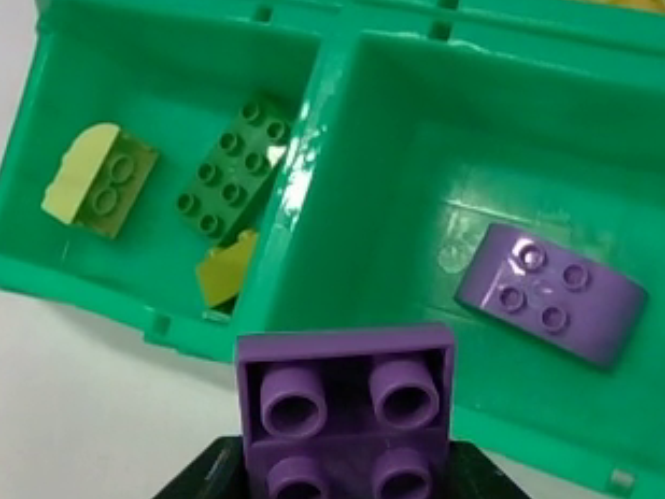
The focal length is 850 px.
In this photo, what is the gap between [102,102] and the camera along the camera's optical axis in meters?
0.41

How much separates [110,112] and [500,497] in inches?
13.43

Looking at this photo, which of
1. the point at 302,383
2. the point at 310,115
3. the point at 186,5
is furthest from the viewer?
the point at 186,5

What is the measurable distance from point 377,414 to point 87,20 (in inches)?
11.02

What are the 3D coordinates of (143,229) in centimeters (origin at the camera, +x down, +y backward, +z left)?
(-0.9, -39.2, 8.6)

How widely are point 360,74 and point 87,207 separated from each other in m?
0.16

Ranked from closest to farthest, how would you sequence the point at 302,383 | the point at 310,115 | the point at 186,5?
the point at 302,383 < the point at 310,115 < the point at 186,5

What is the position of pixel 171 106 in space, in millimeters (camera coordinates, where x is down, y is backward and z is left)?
(-65, -401, 74)

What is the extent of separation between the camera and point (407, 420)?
12.3cm

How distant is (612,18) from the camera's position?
246mm

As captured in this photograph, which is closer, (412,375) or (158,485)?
(412,375)

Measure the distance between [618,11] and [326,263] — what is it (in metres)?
0.12

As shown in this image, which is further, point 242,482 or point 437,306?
point 437,306

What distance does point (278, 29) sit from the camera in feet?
0.96

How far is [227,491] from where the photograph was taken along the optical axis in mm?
118

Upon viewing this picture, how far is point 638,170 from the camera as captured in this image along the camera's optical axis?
308 mm

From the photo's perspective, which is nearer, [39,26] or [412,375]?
[412,375]

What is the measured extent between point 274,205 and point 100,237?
155mm

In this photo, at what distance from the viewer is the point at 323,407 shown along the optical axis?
11.7cm

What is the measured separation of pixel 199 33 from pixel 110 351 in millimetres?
151

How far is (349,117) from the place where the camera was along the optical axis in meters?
0.28

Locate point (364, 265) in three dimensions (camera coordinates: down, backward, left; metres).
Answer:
(0.007, -0.325, -0.012)

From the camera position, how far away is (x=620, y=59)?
24.4cm
